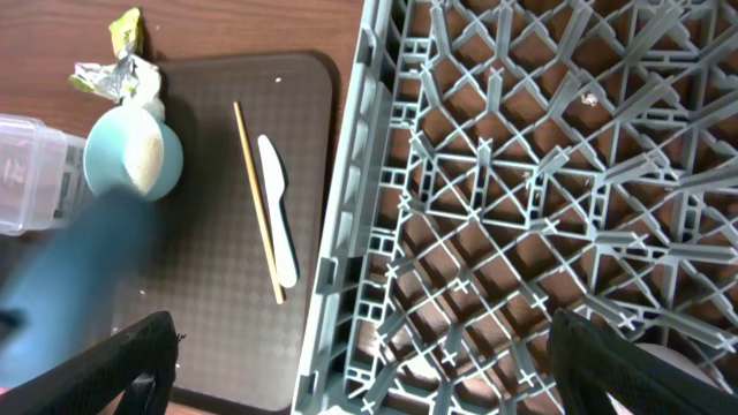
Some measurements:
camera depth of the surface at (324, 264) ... 30.6 centimetres
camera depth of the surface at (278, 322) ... 41.2 centimetres
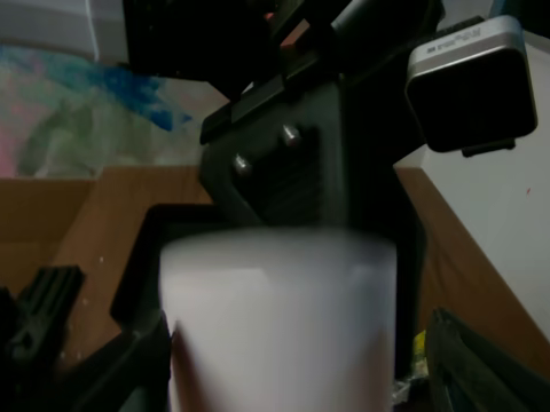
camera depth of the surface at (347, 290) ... 9.2 centimetres
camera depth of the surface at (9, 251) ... 103.2 centimetres
